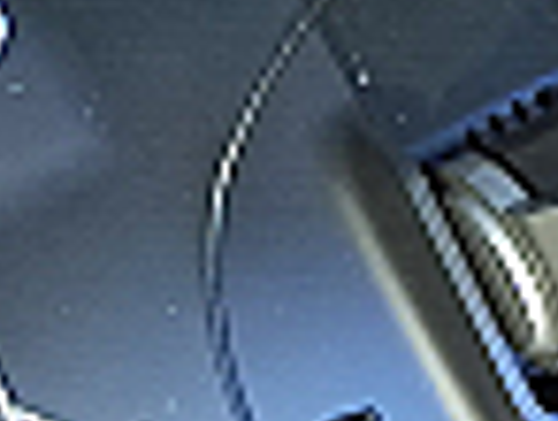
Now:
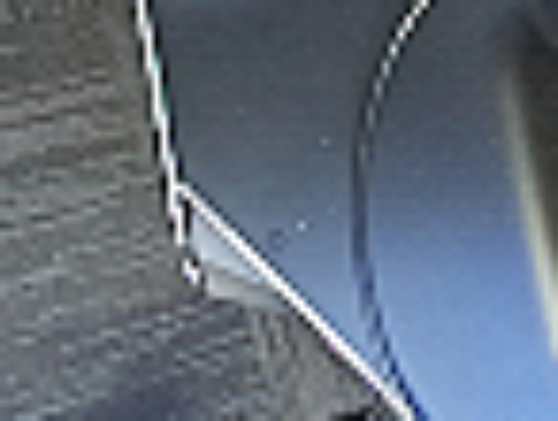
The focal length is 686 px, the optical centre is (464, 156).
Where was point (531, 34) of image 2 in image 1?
[355, 137]
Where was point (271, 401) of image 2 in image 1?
out of view
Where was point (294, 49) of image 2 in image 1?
[110, 226]
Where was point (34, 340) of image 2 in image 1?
out of view
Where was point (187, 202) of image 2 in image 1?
out of view
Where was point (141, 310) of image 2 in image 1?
out of view
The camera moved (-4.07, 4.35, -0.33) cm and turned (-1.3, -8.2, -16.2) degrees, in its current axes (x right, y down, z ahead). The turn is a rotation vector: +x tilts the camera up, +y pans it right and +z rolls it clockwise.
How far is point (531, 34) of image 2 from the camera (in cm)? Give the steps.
Same point in image 1: (355, 137)
Lens distortion: small
Corrected for the turn = (355, 137) rotated by (1.3, 8.2, 16.2) degrees = (464, 106)
Shift in y = 106 − 34 = 72 px
Pixels from centre = 106 − 156 = -50 px
Depth = (focal length × move down − pixels from centre × move ahead) ÷ shift = (686 × 4.35 − (-50) × (-0.33)) ÷ 72 = (2984.1 − 16.5) ÷ 72 = 2967.6 ÷ 72 = 41.2 cm
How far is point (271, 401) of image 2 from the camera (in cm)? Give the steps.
Same point in image 1: out of view, so can't triangulate
Depth by eye ≈ 68.5 cm
